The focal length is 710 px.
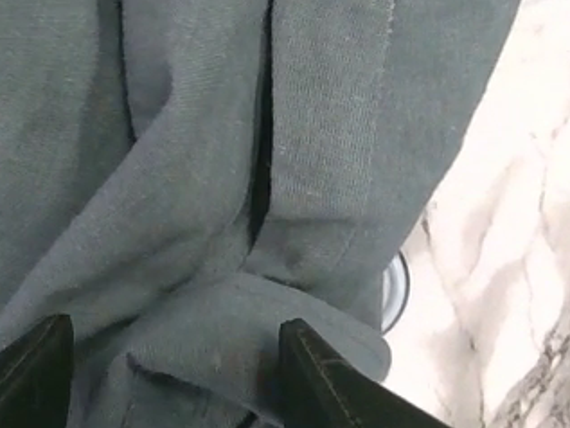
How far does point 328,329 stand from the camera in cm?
15.1

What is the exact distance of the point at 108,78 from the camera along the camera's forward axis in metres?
0.153

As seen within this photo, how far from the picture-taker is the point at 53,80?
5.80 inches

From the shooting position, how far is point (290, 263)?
0.502 ft

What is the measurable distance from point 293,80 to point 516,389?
0.189 meters

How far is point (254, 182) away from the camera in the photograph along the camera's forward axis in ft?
0.493

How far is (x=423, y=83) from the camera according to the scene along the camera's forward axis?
14.9 cm

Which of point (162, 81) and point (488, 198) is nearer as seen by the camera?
point (162, 81)

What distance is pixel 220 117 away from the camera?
5.51 inches

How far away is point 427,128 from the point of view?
5.96 inches

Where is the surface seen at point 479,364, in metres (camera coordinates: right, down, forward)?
(0.073, 0.057, 0.273)

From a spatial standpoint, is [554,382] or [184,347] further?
[554,382]

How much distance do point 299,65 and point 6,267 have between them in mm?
78

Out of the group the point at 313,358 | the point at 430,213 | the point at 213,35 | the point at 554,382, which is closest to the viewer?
the point at 313,358

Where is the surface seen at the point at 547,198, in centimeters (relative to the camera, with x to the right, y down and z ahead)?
(9.3, -0.5, 26.4)

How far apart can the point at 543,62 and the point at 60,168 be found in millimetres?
173

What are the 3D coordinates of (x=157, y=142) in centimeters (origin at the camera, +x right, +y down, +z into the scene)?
(-2.5, -1.4, 13.5)

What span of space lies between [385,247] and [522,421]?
164 mm

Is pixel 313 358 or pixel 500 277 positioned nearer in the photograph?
pixel 313 358

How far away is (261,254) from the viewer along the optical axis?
0.152 metres

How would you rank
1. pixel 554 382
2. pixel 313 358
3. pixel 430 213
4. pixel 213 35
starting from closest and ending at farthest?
pixel 313 358 < pixel 213 35 < pixel 430 213 < pixel 554 382

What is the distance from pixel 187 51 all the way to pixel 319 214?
0.043 meters

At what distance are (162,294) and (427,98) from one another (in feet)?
0.223
